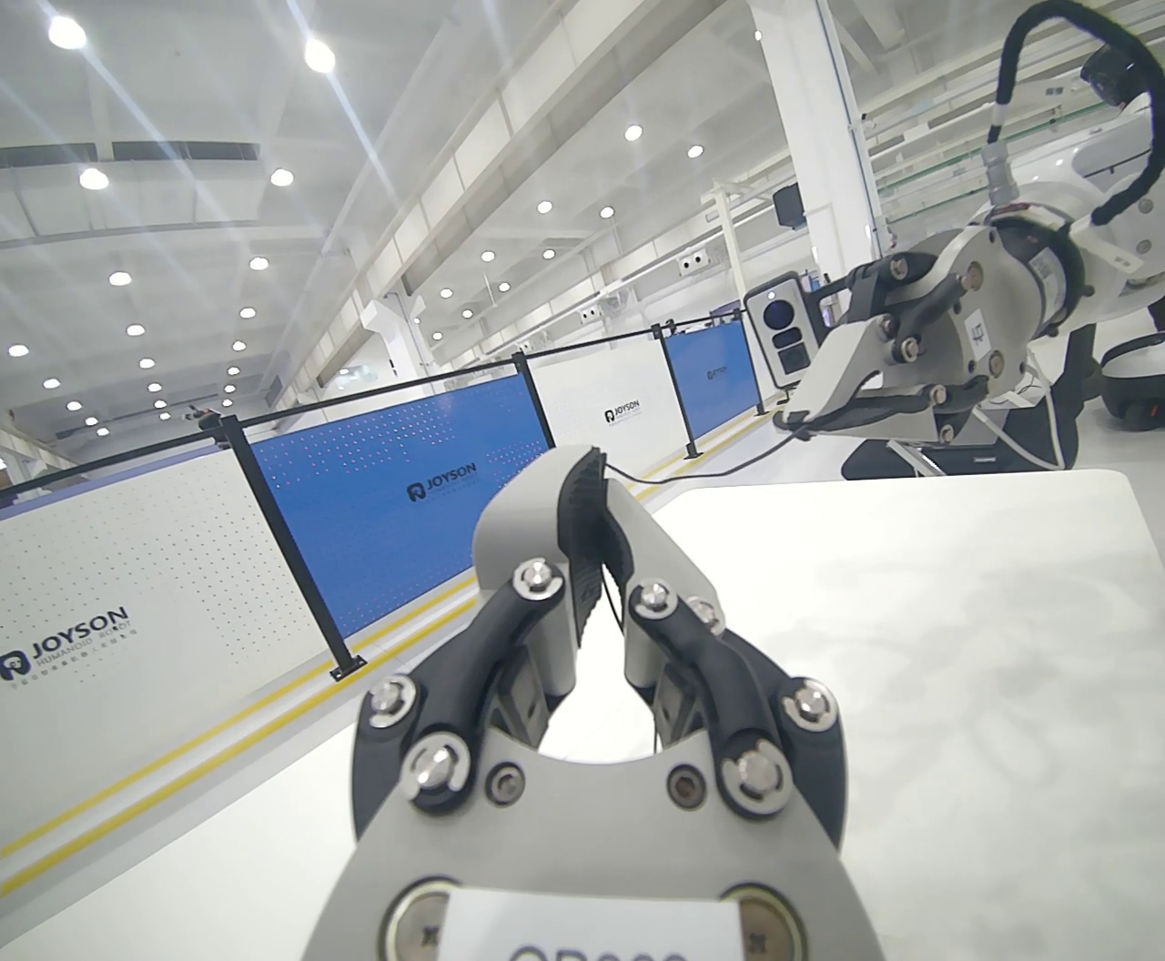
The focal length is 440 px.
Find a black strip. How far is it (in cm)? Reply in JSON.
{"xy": [232, 429], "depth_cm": 158.9}
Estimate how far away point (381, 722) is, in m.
0.070
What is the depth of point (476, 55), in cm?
388.9
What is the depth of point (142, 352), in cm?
507.7
